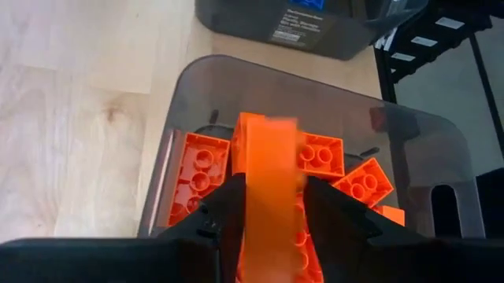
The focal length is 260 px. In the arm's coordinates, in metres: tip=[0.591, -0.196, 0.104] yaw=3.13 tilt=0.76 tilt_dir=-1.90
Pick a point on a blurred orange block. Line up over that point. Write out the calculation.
Blurred orange block: pixel (269, 189)
Going straight down, the gripper lands at: (277, 188)
Offset right in the picture ≈ -0.008 m
Offset up in the picture ≈ -0.003 m
Picture right, in the arm's axes = (cos(yaw), sin(yaw)) = (cos(3.13), sin(3.13)) = (-1.000, 0.012)
Picture up, in the arm's axes = (-sin(yaw), cos(yaw)) = (-0.012, -1.000)
Move = offset right × picture right + offset up × picture up = -0.008 × (-1.000, 0.012) + (-0.003) × (-0.012, -1.000) = (0.008, 0.003) m
Target = tip + move = (0.591, -0.196) + (0.008, 0.003) = (0.599, -0.193) m
Length of the move = √(0.008² + 0.003²) = 0.009 m
Lined up already (within 0.02 m)? 0.009 < 0.02, so yes
